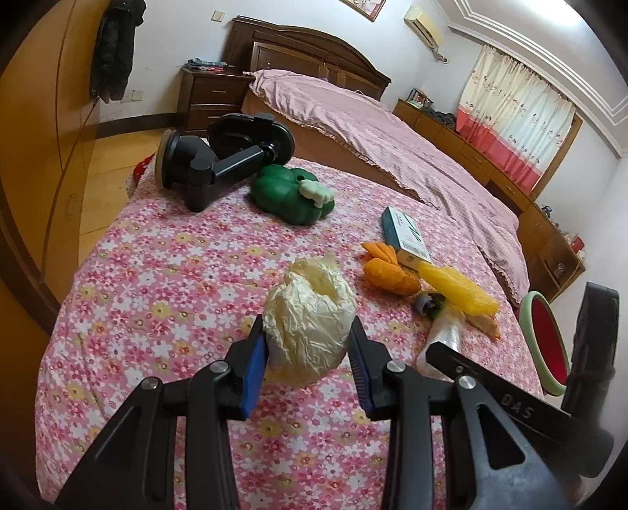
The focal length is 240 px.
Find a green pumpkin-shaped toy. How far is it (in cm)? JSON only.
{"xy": [291, 193], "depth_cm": 23.1}
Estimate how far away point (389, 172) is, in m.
0.866
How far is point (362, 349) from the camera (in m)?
0.087
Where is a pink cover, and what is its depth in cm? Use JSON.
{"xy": [173, 284], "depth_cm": 14.6}
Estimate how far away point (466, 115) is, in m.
2.287
